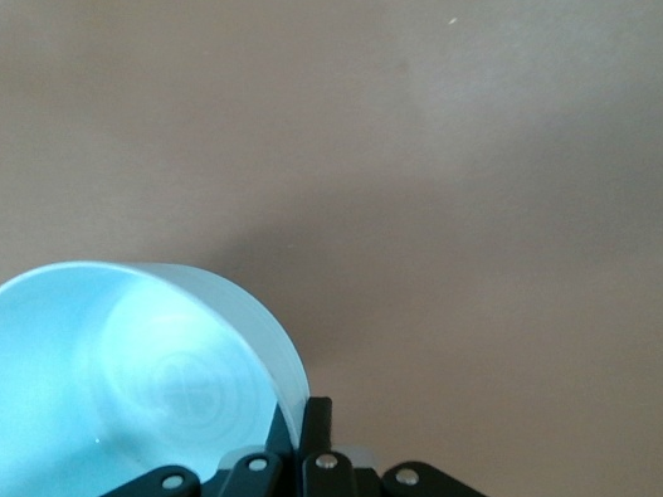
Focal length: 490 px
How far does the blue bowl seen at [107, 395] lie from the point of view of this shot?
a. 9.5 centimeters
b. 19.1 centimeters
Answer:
b
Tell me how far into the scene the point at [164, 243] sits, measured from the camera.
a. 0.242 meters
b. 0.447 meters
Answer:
b
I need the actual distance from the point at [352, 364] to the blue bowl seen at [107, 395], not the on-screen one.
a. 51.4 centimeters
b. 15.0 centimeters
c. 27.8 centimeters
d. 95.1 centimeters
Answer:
c
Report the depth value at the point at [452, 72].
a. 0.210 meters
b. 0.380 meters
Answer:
b
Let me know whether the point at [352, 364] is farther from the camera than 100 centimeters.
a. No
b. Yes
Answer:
a
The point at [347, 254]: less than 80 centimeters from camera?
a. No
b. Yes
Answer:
b
